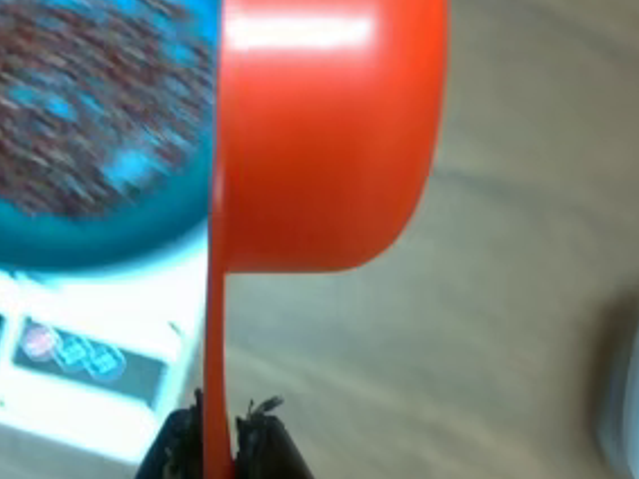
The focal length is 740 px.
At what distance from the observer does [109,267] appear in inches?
9.72

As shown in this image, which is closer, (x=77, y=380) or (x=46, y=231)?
(x=46, y=231)

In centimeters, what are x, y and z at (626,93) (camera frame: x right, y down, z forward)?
(16.0, -7.7, 39.6)

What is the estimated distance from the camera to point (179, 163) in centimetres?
30.4

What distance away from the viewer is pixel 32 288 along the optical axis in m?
0.31

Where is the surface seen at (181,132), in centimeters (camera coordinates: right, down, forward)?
(-5.9, -4.5, 30.5)

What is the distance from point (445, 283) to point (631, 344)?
3.76 inches

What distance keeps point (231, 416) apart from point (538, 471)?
150 millimetres

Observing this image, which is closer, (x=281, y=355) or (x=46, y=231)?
(x=46, y=231)

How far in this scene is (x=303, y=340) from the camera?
1.160ft

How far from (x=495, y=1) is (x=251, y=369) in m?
0.23

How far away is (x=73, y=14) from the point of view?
298 mm

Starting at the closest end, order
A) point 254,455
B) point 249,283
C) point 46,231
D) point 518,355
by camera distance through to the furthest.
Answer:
point 254,455, point 46,231, point 249,283, point 518,355

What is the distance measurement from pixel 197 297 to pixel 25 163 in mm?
94

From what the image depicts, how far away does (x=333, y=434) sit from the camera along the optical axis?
353mm

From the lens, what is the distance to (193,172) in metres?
0.30

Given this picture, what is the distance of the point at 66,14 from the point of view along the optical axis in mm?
298

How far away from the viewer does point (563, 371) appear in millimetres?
378

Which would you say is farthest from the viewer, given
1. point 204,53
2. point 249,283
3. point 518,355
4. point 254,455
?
point 518,355

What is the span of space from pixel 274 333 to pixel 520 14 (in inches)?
8.24

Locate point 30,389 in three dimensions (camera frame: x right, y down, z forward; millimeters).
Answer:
(-126, 65, 312)

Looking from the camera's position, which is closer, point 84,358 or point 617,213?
point 84,358

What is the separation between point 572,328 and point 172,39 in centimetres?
23.9
